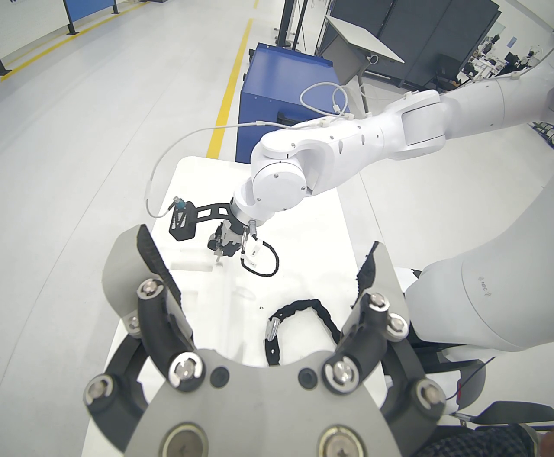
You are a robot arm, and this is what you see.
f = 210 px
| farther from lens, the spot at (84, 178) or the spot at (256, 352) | the spot at (84, 178) |
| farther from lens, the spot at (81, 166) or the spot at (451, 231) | the spot at (451, 231) |
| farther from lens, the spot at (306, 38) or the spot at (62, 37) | the spot at (306, 38) |
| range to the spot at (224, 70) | 2.62 meters |
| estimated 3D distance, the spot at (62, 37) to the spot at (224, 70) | 2.53 meters |
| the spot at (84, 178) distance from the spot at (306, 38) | 4.33 meters |
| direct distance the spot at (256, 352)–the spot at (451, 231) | 2.16 meters |
